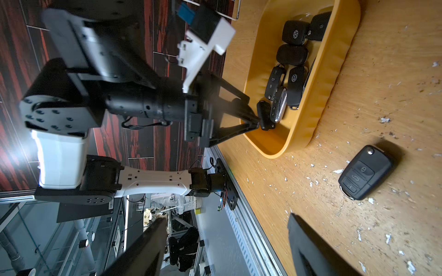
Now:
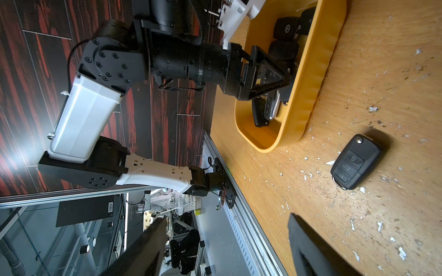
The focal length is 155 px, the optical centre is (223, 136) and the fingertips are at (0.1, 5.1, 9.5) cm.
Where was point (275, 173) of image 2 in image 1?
[279, 177]
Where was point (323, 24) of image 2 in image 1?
[337, 32]
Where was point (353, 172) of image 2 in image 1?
[362, 183]
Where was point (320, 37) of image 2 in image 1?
[332, 45]
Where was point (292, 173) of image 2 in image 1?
[297, 179]
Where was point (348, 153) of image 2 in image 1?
[358, 164]
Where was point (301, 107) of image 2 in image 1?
[310, 115]
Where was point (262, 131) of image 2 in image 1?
[268, 136]
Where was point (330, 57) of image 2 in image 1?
[341, 64]
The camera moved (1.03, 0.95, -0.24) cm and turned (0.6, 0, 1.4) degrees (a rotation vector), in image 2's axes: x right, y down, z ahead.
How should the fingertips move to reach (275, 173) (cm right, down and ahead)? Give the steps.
Match in image 1: (279, 177)
Lens distortion: small
Corrected for the turn = (279, 177) rotated by (-0.6, 0, -1.4) degrees = (280, 177)
Shift in x = 280 - 275 = 5 px, too small to triangulate
Estimated depth ≈ 33.0 cm
Right of the camera ≈ 11.1 cm
Down from the camera ≈ 7.2 cm
Offset = (right, down, depth) - fingertips = (11.1, 7.2, 33.0) - (0.1, 5.1, 9.5) = (11.0, 2.1, 23.5) cm
Would the fingertips close on that exact spot? no
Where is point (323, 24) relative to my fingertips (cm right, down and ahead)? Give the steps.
Match in image 1: (337, 32)
Lens distortion: small
Corrected for the turn = (337, 32) rotated by (-0.6, 0, -1.4) degrees = (334, 32)
Shift in x = 334 - 323 = 11 px
Pixels from centre = 334 - 223 = 111 px
Depth = (focal length * move right - pixels from centre * move ahead) / shift = (155 * 1.03 - 111 * (-0.24)) / 11 = (159.65 - (-26.64)) / 11 = 186.29 / 11 = 16.9 cm
Right of the camera ≈ 10.9 cm
Down from the camera ≈ -11.4 cm
Offset = (right, down, depth) - fingertips = (10.9, -11.4, 16.9) - (0.1, 5.1, 9.5) = (10.8, -16.5, 7.4) cm
Would the fingertips close on that exact spot? no
